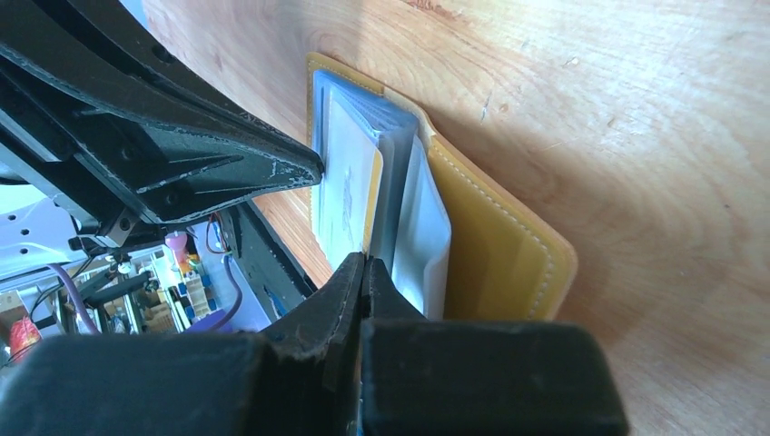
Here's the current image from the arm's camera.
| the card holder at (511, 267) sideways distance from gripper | right 43 mm |
